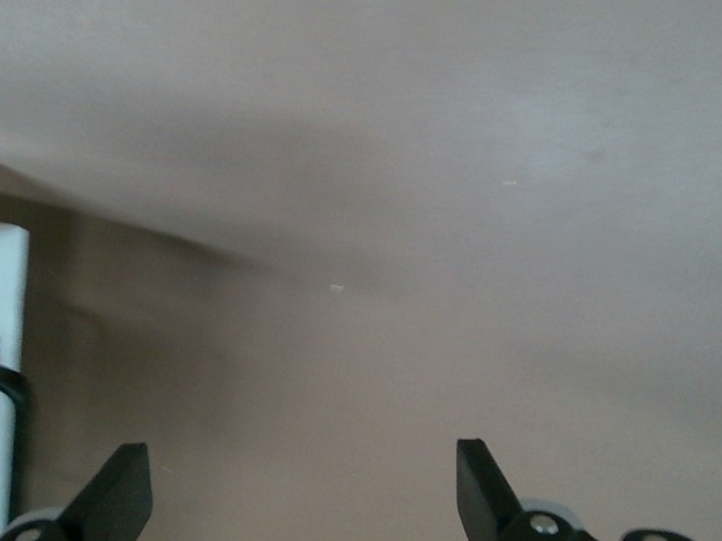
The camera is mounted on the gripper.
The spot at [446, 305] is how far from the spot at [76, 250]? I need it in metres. Around 0.311 m.
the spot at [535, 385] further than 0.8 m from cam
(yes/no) No.
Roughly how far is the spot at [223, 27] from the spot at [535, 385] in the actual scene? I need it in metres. Around 0.369 m.
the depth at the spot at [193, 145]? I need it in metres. Close to 0.399 m.
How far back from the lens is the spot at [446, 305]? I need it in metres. Roughly 0.419 m from the viewpoint.
